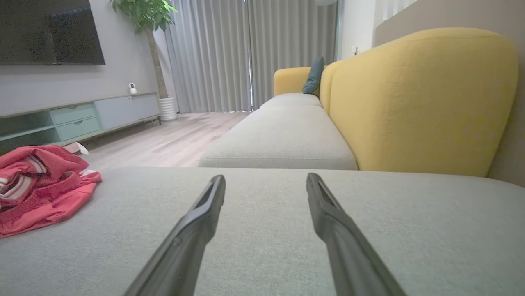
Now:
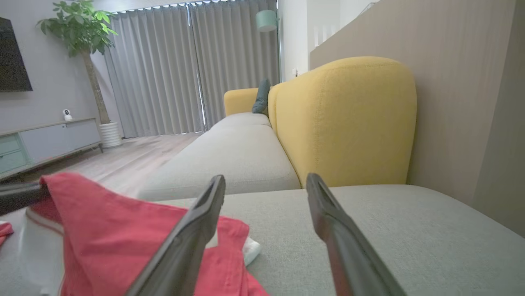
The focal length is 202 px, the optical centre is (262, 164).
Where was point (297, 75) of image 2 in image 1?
[356, 52]
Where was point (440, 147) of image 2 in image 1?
out of view
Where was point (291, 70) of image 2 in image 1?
[350, 47]
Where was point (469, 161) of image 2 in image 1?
out of view
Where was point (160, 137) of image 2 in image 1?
[210, 114]
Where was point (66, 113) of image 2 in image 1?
[132, 87]
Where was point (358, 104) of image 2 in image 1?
[444, 81]
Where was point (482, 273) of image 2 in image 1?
out of view
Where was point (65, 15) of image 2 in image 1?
out of view
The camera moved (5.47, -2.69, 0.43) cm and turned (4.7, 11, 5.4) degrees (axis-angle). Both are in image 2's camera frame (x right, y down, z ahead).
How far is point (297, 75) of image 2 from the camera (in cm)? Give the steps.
In image 1: (356, 52)
Lens distortion: small
Without the rotation = (356, 52) rotated by (-4.7, -11, -5.4) degrees = (301, 73)
Shift in x = 301 − 297 = 4 px, too small to triangulate
Depth by eye ≈ 222.1 cm
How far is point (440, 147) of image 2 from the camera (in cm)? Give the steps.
In image 1: out of view, so can't triangulate
Depth by eye ≈ 51.4 cm
